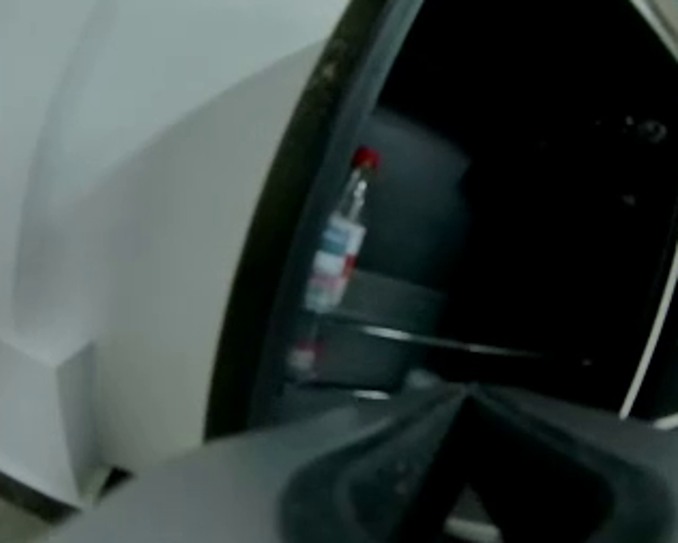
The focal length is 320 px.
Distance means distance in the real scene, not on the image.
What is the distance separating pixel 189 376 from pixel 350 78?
21.76 inches

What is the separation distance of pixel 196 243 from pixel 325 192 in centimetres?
41.7

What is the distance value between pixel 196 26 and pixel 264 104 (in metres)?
0.17

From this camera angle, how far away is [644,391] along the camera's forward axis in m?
0.21

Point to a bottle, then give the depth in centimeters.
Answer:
(337,239), 41.2 centimeters

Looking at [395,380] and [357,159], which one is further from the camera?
[395,380]

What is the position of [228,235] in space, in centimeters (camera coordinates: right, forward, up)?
(-16.9, 51.3, 5.2)

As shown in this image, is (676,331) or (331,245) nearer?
(676,331)

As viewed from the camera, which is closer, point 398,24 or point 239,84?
point 398,24

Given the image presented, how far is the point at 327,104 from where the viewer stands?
0.14 m

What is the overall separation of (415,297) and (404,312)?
0.095 feet

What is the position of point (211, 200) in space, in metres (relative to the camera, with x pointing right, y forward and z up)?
(-0.195, 0.502, 0.101)

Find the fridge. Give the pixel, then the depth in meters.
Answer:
(419,43), 0.374 meters

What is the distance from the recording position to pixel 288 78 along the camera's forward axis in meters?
0.47

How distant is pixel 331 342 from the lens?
49.1 cm

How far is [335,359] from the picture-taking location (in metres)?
0.50

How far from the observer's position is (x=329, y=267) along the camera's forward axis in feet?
1.37

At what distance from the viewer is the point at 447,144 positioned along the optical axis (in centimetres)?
45.6

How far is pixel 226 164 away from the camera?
492mm
